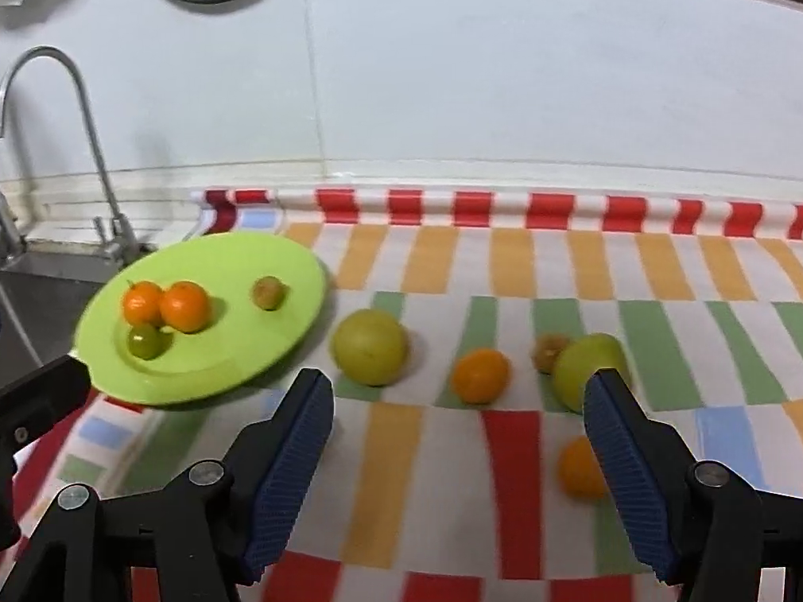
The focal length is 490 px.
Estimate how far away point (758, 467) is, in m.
0.232
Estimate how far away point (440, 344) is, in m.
0.341
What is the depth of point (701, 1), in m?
0.365
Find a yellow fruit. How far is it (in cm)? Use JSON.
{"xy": [369, 348], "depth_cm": 28.7}
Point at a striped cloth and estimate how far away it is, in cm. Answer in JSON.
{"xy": [440, 588], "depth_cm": 19.0}
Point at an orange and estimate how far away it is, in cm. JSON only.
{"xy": [479, 377], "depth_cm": 28.4}
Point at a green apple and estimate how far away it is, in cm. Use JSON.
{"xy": [599, 351], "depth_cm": 26.8}
